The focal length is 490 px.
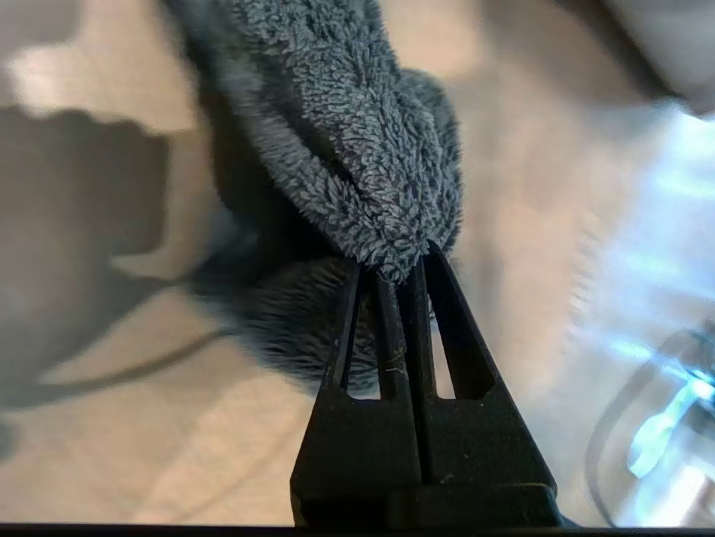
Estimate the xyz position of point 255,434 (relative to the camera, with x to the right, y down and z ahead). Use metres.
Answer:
(-0.055, 0.090, 0.268)

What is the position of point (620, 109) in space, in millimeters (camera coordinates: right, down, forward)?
(216, -130, 406)

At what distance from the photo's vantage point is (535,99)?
12.74 inches

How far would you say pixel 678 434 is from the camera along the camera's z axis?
47.53 inches

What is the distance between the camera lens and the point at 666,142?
49.4 centimetres

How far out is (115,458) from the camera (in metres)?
0.22

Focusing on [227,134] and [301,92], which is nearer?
[301,92]

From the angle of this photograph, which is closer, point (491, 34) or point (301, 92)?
point (301, 92)

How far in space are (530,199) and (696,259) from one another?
538 mm

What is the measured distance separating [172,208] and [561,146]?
0.29 meters

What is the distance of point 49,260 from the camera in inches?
7.03

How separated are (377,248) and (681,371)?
1.07m

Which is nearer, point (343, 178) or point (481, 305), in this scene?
point (343, 178)

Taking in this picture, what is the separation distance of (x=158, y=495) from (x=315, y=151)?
0.20 m

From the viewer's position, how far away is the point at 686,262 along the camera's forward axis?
2.329 ft

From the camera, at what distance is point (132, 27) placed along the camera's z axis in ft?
0.54

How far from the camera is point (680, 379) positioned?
38.90 inches

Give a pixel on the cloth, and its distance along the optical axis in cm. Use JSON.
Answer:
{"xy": [338, 132], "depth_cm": 13.0}
